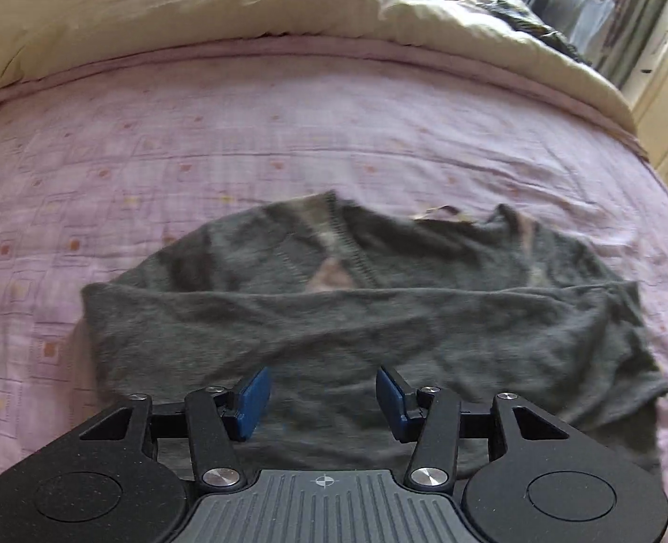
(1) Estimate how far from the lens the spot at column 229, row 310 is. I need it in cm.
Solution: 19.8 cm.
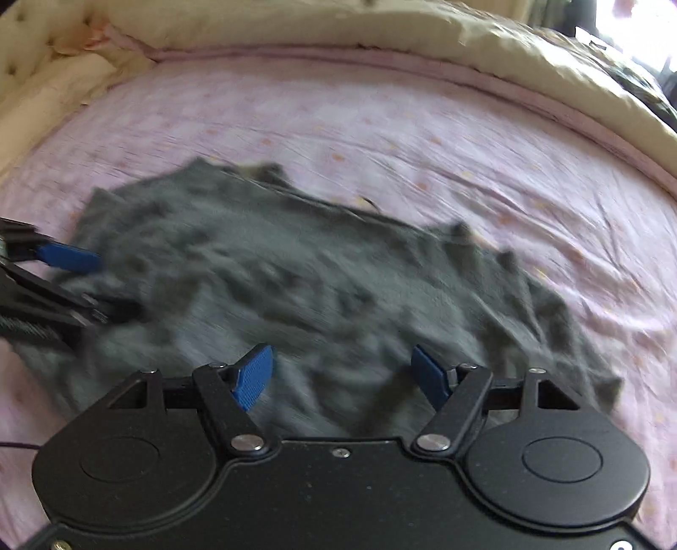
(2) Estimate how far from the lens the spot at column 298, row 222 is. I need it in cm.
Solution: 23.2 cm.
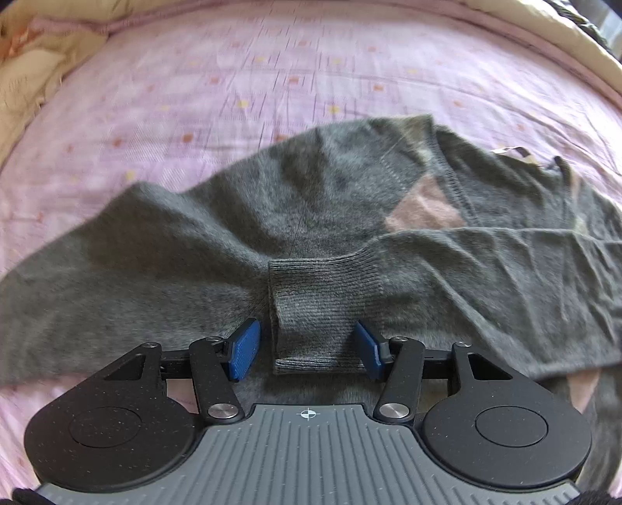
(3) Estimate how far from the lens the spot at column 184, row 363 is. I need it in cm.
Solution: 9.0 cm.
